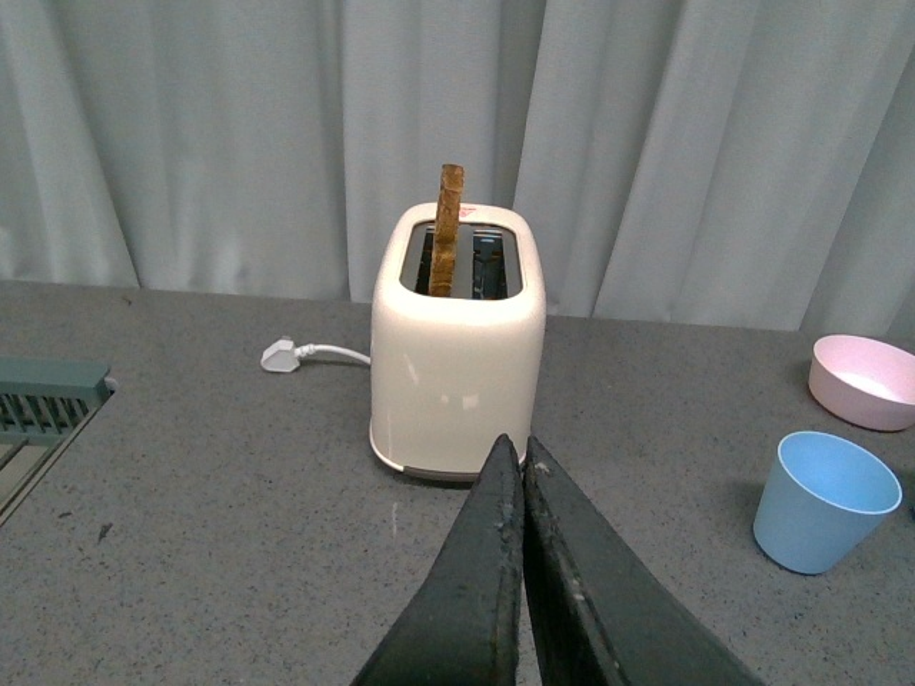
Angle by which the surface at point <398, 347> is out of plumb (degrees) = 5
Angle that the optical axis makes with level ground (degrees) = 32
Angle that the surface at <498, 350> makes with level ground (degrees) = 85
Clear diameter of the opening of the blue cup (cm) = 7
